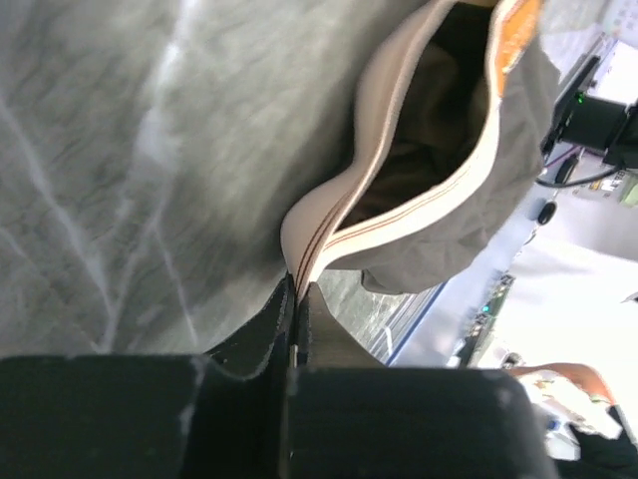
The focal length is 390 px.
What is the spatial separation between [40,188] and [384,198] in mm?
112

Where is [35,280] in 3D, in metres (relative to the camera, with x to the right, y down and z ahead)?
(-0.068, 0.009, 0.093)

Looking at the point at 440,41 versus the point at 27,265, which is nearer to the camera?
the point at 27,265

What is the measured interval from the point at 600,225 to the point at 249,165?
1.089 meters

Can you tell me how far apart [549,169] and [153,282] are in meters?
0.746

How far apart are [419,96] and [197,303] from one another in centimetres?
12.0

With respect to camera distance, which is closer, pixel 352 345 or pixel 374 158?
pixel 352 345

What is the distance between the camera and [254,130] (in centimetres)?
12.6

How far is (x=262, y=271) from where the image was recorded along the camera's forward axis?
0.538 ft

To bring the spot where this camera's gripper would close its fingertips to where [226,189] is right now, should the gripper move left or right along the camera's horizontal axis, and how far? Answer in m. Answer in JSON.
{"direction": "left", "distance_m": 0.024}

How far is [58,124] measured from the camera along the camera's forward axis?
0.082 meters

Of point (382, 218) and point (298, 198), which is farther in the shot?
point (298, 198)

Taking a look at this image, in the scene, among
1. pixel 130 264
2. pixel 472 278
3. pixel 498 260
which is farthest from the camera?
pixel 498 260

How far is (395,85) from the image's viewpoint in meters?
0.131

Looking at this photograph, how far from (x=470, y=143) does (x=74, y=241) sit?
0.461 feet

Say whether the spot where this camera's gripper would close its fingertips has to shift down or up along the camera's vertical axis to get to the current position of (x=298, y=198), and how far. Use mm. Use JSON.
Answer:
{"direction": "up", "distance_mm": 36}

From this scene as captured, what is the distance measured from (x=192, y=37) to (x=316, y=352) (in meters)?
0.081

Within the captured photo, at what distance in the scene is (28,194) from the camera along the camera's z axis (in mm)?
84

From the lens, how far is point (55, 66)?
0.077 meters

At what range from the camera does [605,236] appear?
0.967 metres

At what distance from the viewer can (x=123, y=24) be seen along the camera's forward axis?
8.3 centimetres

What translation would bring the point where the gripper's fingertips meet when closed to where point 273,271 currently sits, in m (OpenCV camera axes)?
(-0.013, -0.005, 0.021)

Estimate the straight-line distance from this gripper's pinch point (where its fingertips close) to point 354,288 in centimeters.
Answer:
10.5

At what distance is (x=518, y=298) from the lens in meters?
1.186

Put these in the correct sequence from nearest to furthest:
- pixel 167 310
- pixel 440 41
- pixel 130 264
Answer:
pixel 130 264, pixel 167 310, pixel 440 41

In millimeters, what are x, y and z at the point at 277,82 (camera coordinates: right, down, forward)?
(-13, -51, 124)

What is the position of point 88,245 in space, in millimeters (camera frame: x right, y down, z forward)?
(-59, 1, 99)
